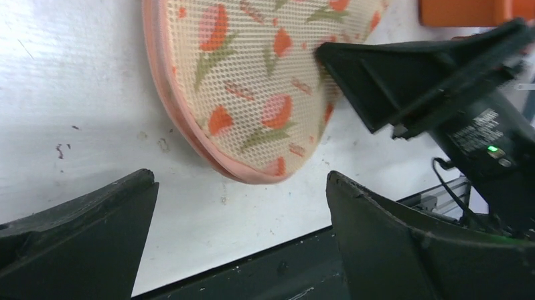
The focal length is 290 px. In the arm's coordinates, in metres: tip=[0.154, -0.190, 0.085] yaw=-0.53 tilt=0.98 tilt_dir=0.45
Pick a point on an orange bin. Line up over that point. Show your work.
Orange bin: pixel (463, 3)
Spot straight below the gripper: (172, 155)
Gap right in the picture ≈ 0.359 m
Gap up in the picture ≈ 0.167 m
Picture right, in the arm's axes = (cos(yaw), sin(yaw)) = (cos(-0.53), sin(-0.53)) = (0.863, -0.506)
Picture up, in the arm's axes = (-sin(yaw), cos(yaw)) = (0.506, 0.863)
Move = gap right · picture right + gap up · picture up = 0.359 · (0.863, -0.506) + 0.167 · (0.506, 0.863) = (0.394, -0.038) m
New position = tip + move = (0.154, -0.190) + (0.394, -0.038) = (0.548, -0.228) m
Length of the move = √(0.394² + (-0.038)²) = 0.396 m
Already lined up (within 0.02 m)? 0.396 ≥ 0.02, so no
